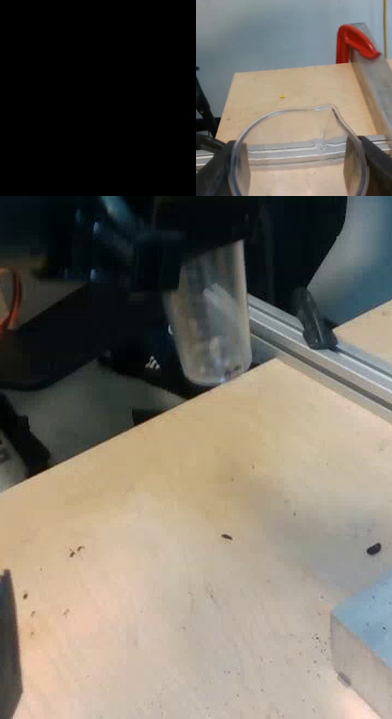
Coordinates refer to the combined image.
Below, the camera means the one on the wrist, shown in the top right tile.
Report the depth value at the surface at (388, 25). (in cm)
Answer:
104.2 cm
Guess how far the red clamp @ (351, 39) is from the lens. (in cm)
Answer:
52.9 cm
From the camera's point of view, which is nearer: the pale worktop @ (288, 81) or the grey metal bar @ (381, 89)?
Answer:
the grey metal bar
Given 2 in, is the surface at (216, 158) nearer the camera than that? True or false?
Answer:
false
